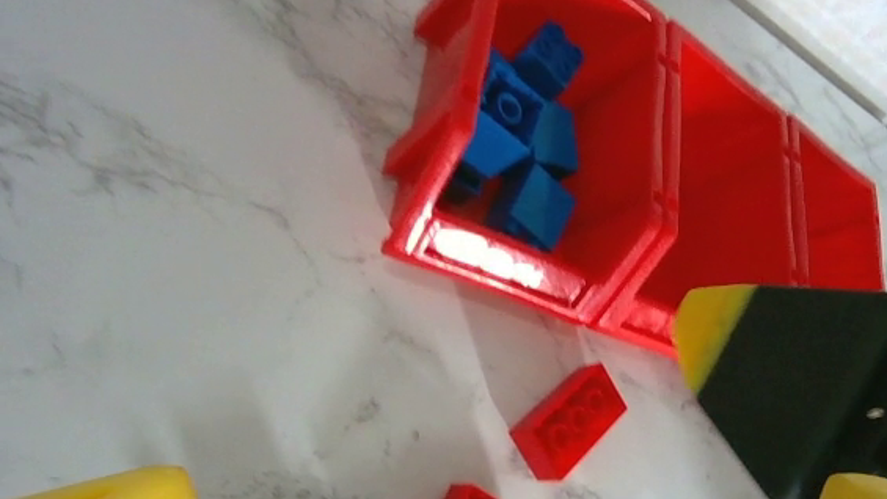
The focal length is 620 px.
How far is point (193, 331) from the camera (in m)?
0.24
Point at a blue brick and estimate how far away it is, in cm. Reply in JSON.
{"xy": [553, 145], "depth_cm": 33.5}
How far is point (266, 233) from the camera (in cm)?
26.8
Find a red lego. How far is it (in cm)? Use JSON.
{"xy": [553, 438], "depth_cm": 30.9}
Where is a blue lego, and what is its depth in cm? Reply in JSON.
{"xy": [550, 61], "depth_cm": 33.9}
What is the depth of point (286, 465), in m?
0.25
